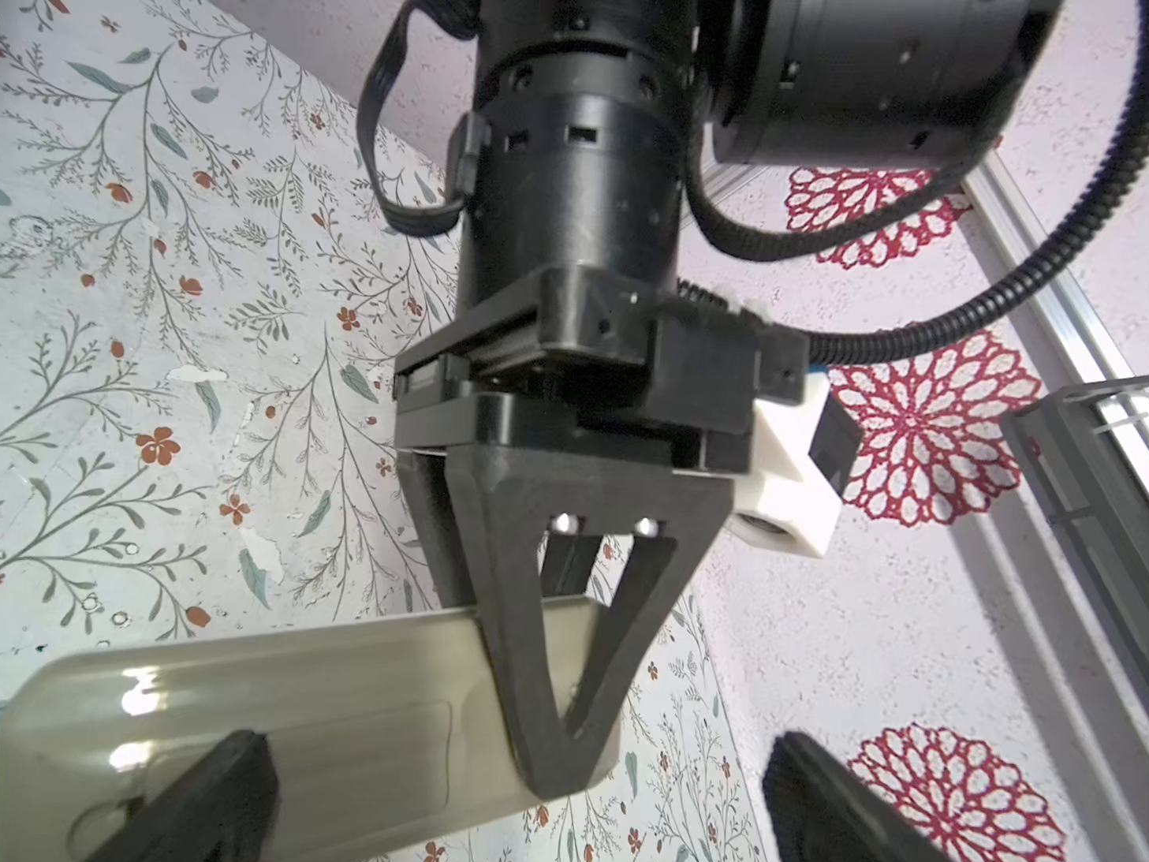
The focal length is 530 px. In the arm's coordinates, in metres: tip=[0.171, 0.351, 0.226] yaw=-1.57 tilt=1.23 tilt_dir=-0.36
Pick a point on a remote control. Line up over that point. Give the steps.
Remote control: at (295, 738)
Going straight down, the gripper lands at: (409, 779)
Error right in the picture ≈ -0.025 m
Error up in the picture ≈ 0.005 m
Picture right, in the arm's axes = (cos(yaw), sin(yaw)) = (cos(-1.57), sin(-1.57)) = (0.001, -1.000)
Picture up, in the arm's axes = (-sin(yaw), cos(yaw)) = (1.000, 0.001)
Move = error right × picture right + error up × picture up = -0.025 × (0.001, -1.000) + 0.005 × (1.000, 0.001) = (0.005, 0.025) m
Goal = tip + move = (0.171, 0.351) + (0.005, 0.025) = (0.176, 0.376) m
Length of the move = √(0.005² + 0.025²) = 0.025 m
Lined up before moving (within 0.02 m)? 0.025 ≥ 0.02, so no
